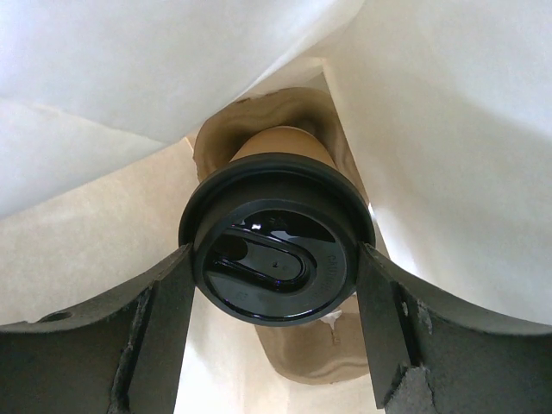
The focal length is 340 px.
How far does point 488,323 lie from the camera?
0.209 feet

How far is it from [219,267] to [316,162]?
0.06m

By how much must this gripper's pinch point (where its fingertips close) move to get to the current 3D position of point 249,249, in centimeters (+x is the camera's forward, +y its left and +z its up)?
(-1.2, 1.1, 0.2)

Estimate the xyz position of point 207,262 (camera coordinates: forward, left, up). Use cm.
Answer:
(13.7, 3.0, -2.2)

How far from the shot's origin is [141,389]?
0.08 meters

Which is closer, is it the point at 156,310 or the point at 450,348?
the point at 450,348

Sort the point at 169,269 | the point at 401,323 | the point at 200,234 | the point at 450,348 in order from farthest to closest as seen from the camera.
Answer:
the point at 200,234
the point at 169,269
the point at 401,323
the point at 450,348

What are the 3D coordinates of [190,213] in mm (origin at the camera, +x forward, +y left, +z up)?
(144, 39, -2)

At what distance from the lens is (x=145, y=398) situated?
8.5cm

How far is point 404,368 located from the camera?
0.282ft

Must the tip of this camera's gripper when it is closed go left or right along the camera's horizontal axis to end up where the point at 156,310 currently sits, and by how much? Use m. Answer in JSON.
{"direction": "left", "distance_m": 0.032}

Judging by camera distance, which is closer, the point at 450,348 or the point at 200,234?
the point at 450,348

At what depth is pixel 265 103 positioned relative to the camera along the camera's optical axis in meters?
0.22

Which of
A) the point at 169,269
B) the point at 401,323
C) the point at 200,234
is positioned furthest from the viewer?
the point at 200,234

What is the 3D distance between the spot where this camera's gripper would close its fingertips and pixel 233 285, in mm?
24

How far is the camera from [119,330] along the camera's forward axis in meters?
0.07

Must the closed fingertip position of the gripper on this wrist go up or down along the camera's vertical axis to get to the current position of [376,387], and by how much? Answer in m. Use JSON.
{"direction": "down", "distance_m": 0.041}

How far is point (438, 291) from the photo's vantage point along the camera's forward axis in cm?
9.3

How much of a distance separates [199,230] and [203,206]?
0.01 metres

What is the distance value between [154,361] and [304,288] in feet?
0.23

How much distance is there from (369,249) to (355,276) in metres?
0.02

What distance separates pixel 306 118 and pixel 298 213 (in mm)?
119

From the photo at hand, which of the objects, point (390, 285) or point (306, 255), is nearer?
point (390, 285)

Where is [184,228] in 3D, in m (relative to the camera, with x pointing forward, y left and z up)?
(0.146, 0.042, -0.009)

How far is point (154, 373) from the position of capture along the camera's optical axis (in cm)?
9.1

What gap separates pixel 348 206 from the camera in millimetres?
140
